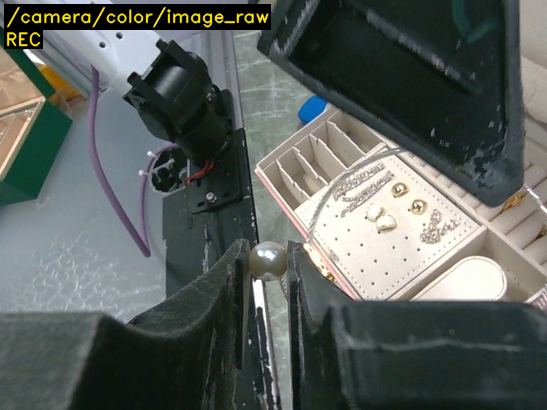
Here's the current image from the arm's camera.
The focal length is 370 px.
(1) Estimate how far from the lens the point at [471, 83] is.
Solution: It's 9.8 cm away.
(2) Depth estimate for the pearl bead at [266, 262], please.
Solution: Maybe 14.0 cm.
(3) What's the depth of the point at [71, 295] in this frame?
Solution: It's 48.4 cm away.
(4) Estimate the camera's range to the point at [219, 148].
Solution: I'd estimate 47.6 cm.
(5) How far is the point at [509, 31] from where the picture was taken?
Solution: 8.9 cm from the camera.
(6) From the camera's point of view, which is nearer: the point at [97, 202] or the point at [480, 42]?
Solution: Pretty sure it's the point at [480, 42].
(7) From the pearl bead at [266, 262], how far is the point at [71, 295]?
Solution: roughly 44.0 cm
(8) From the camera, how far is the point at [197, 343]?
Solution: That's 5.3 cm.
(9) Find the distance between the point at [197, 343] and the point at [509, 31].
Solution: About 10.0 cm apart.
